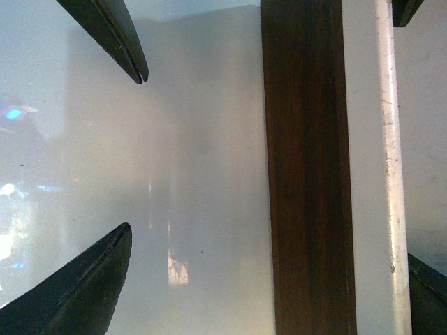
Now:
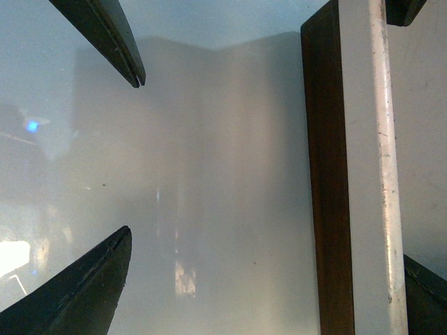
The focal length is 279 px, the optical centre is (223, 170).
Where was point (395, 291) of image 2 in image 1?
on the gripper
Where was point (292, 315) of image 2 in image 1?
[233, 295]
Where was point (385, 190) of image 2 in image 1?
moved
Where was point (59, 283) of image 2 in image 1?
on the gripper
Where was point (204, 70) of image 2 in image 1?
hidden
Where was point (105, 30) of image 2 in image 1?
on the gripper
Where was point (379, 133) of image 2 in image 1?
moved
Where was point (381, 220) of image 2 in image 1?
moved
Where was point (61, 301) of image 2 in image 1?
on the gripper
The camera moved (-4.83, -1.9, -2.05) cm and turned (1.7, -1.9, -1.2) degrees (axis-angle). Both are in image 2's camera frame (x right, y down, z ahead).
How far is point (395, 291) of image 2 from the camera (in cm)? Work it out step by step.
Same point in image 1: it moves with the camera, so can't triangulate
Depth by eye ≈ 7.4 cm
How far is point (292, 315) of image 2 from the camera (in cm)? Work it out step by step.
Same point in image 1: (233, 295)
Lens distortion: small
Without the rotation = (233, 295) rotated by (-1.7, 1.9, 1.2) degrees = (240, 306)
Shift in x = 240 − 292 = -52 px
Pixels from centre = 240 − 223 = 17 px
Depth = (focal length × move right − pixels from centre × move ahead) / shift = (279 × (-4.83) − 17 × (-2.05)) / (-52) = (-1347.57 − (-34.85)) / (-52) = -1312.72 / (-52) = 25.2 cm
